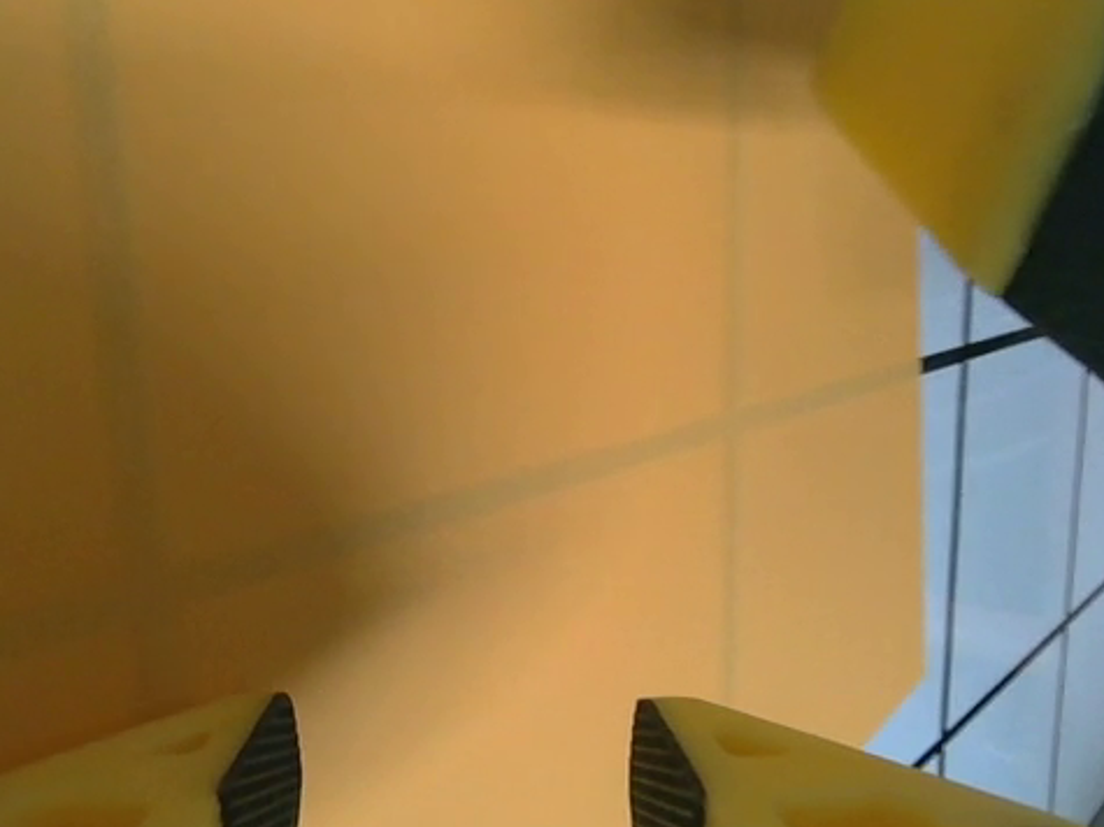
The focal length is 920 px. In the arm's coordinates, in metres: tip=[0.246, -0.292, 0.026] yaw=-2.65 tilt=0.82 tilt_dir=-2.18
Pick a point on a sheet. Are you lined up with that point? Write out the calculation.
Sheet: at (410, 305)
Spot straight below the gripper: (362, 685)
Error right in the picture ≈ 0.007 m
Error up in the picture ≈ 0.044 m
Picture right, in the arm's axes = (cos(yaw), sin(yaw)) = (cos(-2.65), sin(-2.65)) = (-0.882, -0.472)
Picture up, in the arm's axes = (-sin(yaw), cos(yaw)) = (0.472, -0.882)
Move = error right × picture right + error up × picture up = 0.007 × (-0.882, -0.472) + 0.044 × (0.472, -0.882) = (0.015, -0.042) m
New position = tip + move = (0.246, -0.292) + (0.015, -0.042) = (0.261, -0.334) m
Distance to move = √(0.015² + (-0.042)²) = 0.045 m
Lined up (within 0.02 m)? 0.045 ≥ 0.02, so no
